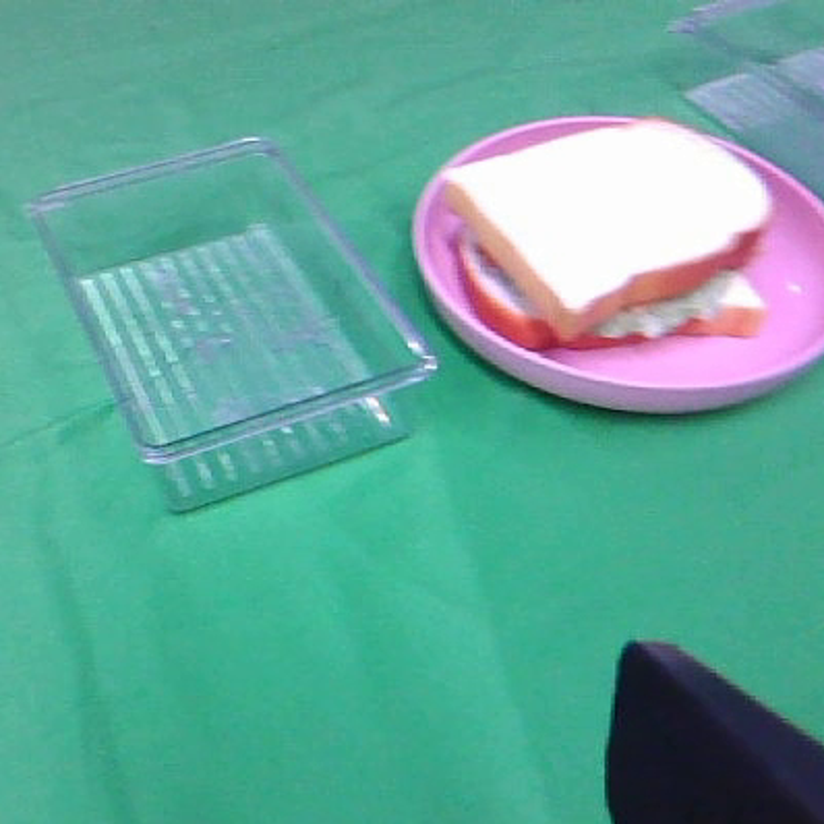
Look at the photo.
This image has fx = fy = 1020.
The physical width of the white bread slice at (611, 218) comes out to 135 mm.
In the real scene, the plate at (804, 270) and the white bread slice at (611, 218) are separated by 110 mm, point to point.
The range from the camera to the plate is 519 mm.
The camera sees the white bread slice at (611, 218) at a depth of 492 mm.
